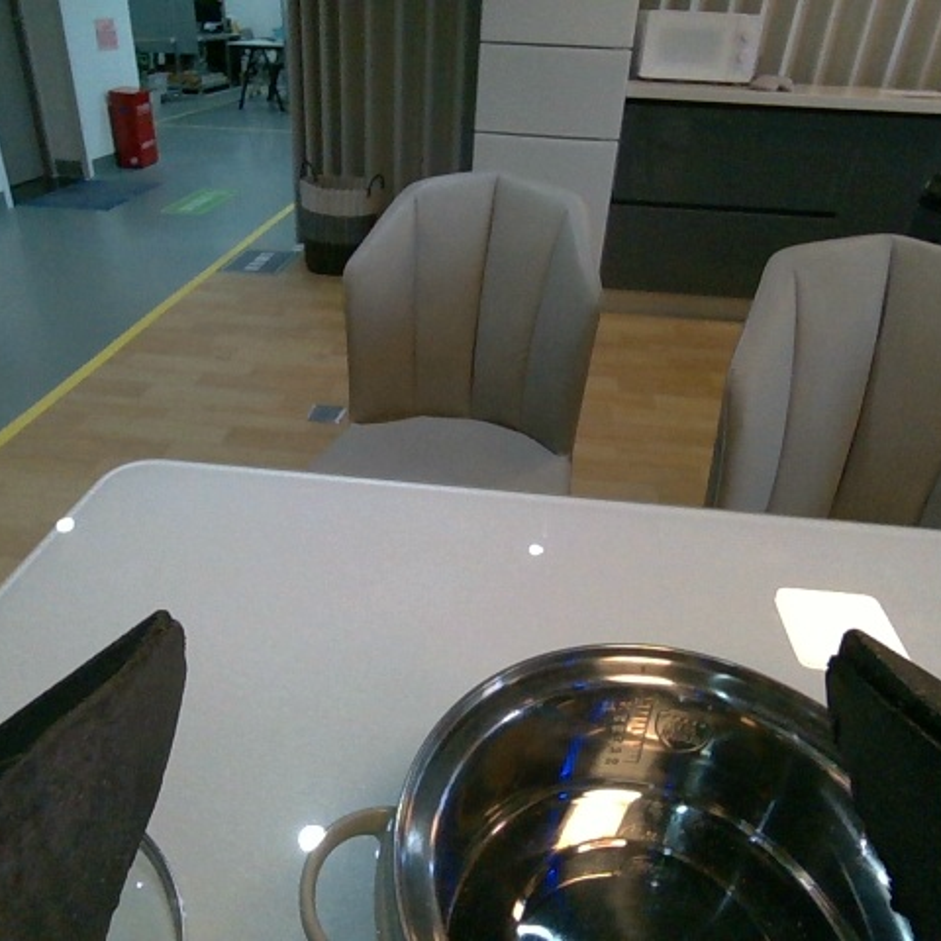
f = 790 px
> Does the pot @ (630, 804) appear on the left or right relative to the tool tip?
It's right for the pot @ (630, 804).
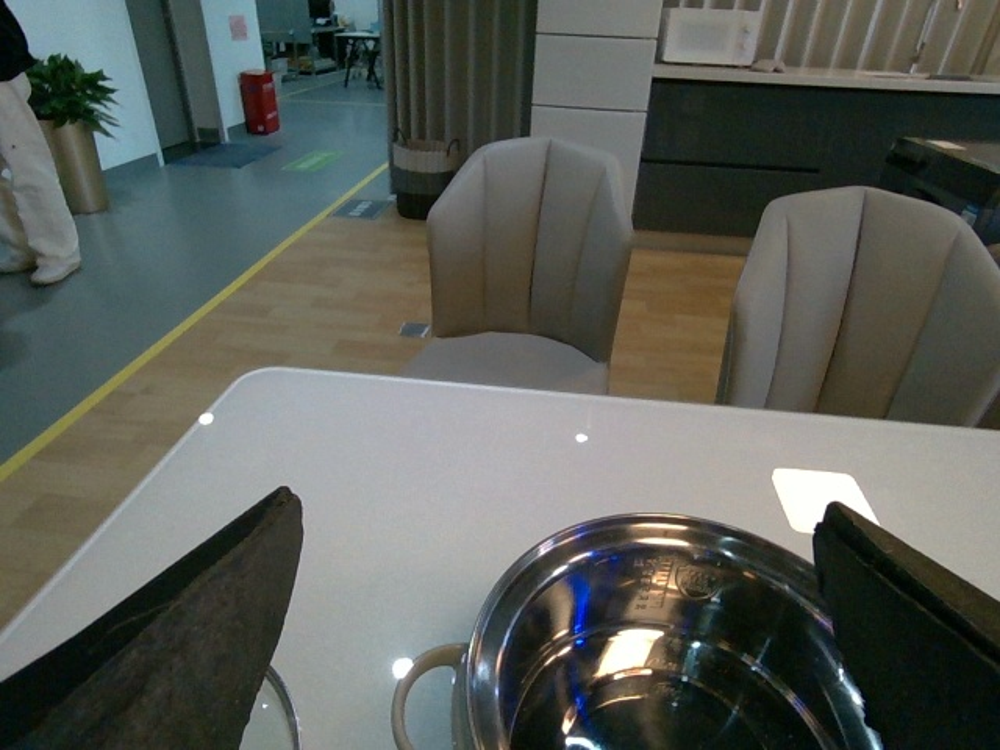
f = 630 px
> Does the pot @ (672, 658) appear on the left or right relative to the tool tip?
It's right for the pot @ (672, 658).
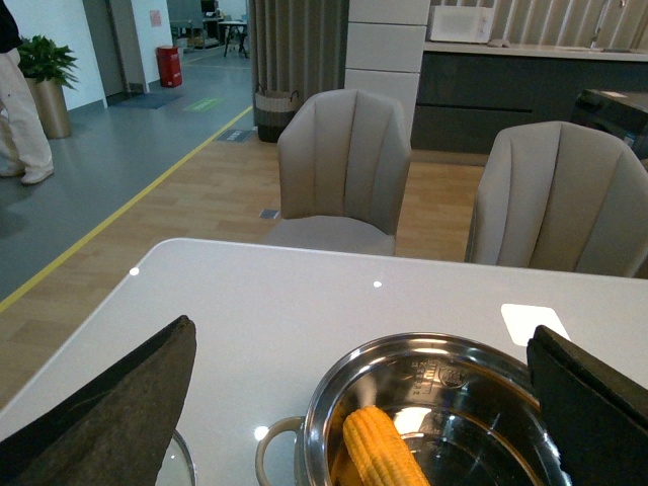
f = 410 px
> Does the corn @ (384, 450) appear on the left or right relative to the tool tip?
It's right for the corn @ (384, 450).
